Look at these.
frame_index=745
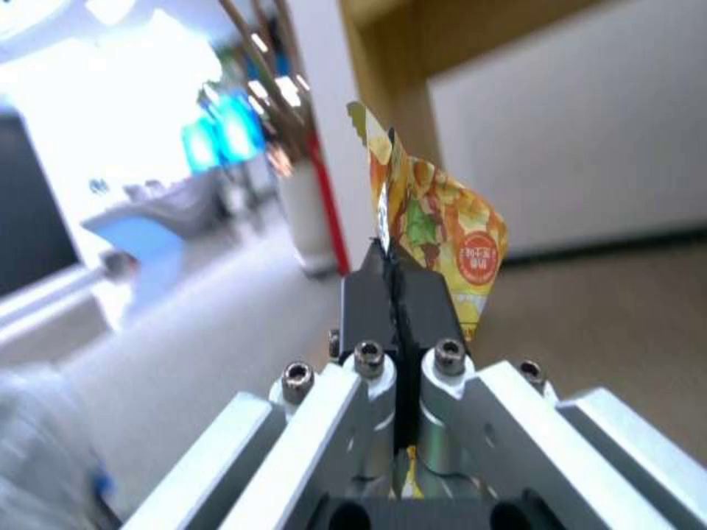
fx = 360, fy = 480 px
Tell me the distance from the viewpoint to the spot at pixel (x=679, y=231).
103.6 centimetres

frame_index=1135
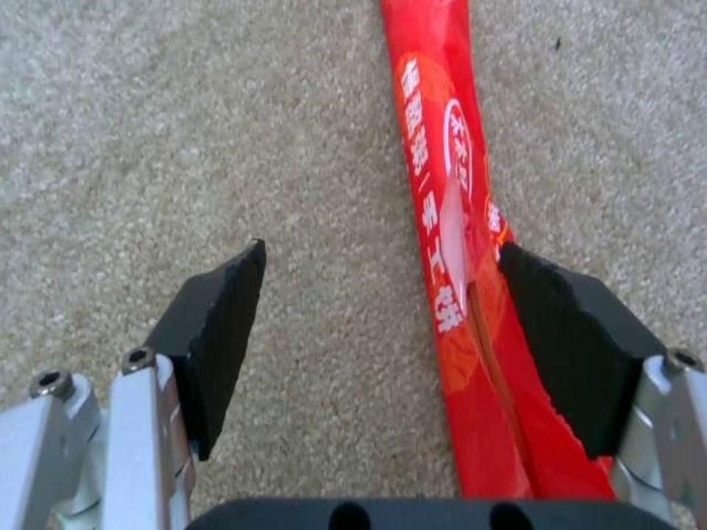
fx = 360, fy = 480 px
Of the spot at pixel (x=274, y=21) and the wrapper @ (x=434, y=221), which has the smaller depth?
The wrapper @ (x=434, y=221)

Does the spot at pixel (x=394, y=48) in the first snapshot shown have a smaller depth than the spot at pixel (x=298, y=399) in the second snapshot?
Nope

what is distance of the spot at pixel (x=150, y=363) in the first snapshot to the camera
199.2 centimetres

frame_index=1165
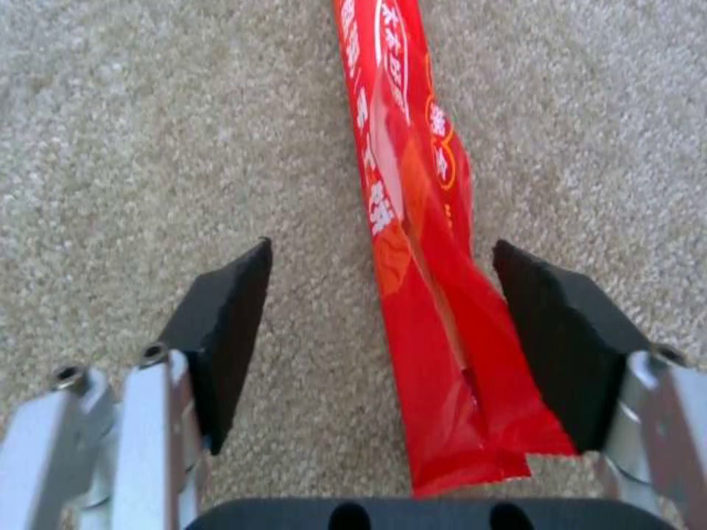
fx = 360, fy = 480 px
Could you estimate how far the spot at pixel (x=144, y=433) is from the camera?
6.6 centimetres

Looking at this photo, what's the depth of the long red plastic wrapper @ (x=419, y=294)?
11.9 centimetres

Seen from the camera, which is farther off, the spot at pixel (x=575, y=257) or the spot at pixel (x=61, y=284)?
The spot at pixel (x=575, y=257)

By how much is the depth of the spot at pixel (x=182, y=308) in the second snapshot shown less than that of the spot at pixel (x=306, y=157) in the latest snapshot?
6.3 centimetres

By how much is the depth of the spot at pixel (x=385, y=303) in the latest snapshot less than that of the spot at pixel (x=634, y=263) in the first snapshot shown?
99.1 centimetres

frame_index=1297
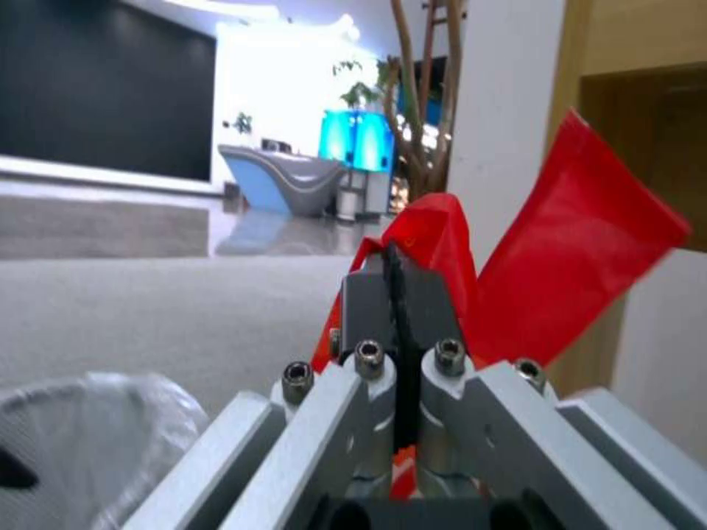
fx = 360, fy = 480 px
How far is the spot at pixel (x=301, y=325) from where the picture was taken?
183.5 centimetres

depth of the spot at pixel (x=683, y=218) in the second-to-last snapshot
16.4 centimetres

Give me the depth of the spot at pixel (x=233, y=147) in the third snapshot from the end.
16.8 centimetres

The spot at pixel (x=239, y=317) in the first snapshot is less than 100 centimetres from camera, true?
Nope

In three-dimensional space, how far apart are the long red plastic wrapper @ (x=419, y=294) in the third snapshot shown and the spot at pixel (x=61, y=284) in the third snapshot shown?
13.3 centimetres

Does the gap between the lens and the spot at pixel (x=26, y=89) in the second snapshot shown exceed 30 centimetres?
Nope

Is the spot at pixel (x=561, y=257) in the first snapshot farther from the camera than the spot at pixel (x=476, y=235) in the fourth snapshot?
Yep

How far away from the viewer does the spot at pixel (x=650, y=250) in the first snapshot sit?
113.9 centimetres

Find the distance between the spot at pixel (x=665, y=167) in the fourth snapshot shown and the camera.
46.3 centimetres

